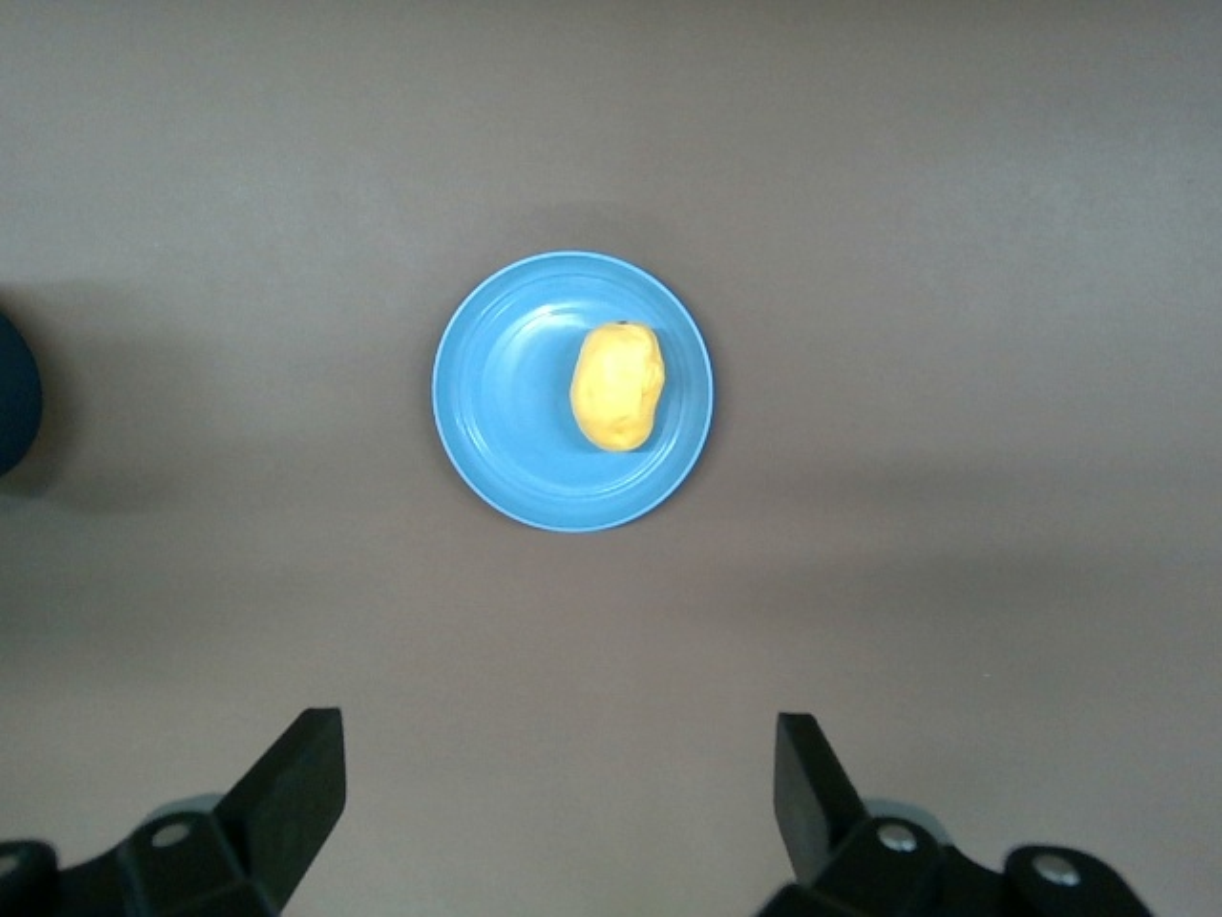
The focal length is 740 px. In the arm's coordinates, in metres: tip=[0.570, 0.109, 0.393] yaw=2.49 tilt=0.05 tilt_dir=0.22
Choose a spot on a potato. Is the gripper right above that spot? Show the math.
Potato: at (615, 386)
Going straight down, the gripper lands at: (614, 461)
Error right in the picture ≈ 0.003 m
Error up in the picture ≈ 0.057 m
Picture right, in the arm's axes = (cos(yaw), sin(yaw)) = (cos(2.49), sin(2.49)) = (-0.795, 0.606)
Picture up, in the arm's axes = (-sin(yaw), cos(yaw)) = (-0.606, -0.795)
Move = error right × picture right + error up × picture up = 0.003 × (-0.795, 0.606) + 0.057 × (-0.606, -0.795) = (-0.037, -0.043) m
New position = tip + move = (0.570, 0.109) + (-0.037, -0.043) = (0.533, 0.066) m
Length of the move = √((-0.037)² + (-0.043)²) = 0.057 m
Lined up (within 0.02 m)? 0.057 ≥ 0.02, so no
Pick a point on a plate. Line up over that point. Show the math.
Plate: at (499, 411)
Going straight down, the gripper lands at: (614, 461)
Error right in the picture ≈ -0.083 m
Error up in the picture ≈ 0.038 m
Picture right, in the arm's axes = (cos(yaw), sin(yaw)) = (cos(2.49), sin(2.49)) = (-0.795, 0.606)
Picture up, in the arm's axes = (-sin(yaw), cos(yaw)) = (-0.606, -0.795)
Move = error right × picture right + error up × picture up = -0.083 × (-0.795, 0.606) + 0.038 × (-0.606, -0.795) = (0.043, -0.081) m
New position = tip + move = (0.570, 0.109) + (0.043, -0.081) = (0.613, 0.028) m
Length of the move = √(0.043² + (-0.081)²) = 0.092 m
Lined up already (within 0.02 m)? 0.092 ≥ 0.02, so no
